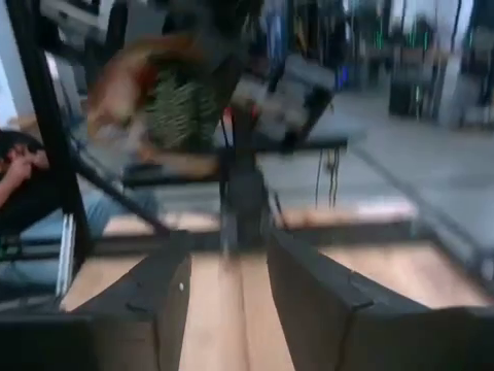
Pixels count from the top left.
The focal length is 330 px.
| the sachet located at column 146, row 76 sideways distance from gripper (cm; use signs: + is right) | -3.6 |
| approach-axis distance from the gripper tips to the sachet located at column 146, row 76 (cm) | 7.2 |
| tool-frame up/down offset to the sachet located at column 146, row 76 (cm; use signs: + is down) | -4.9 |
